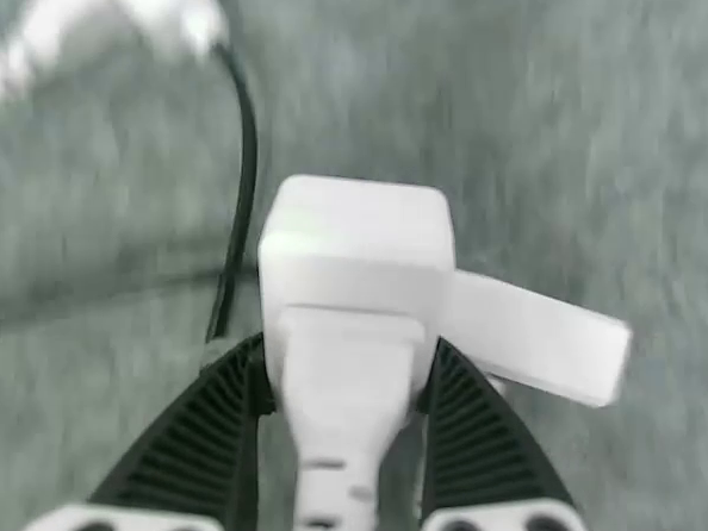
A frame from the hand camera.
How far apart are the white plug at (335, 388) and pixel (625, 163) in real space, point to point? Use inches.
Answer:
About 4.6 inches, straight-line.
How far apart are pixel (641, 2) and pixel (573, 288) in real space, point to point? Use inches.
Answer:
About 3.5 inches, straight-line.
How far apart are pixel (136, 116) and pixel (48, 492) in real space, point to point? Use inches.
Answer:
About 3.9 inches, straight-line.
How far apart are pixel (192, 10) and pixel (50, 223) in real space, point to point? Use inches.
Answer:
About 2.6 inches, straight-line.
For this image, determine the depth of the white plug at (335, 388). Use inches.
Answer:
The white plug at (335, 388) sits about 3.9 inches away.
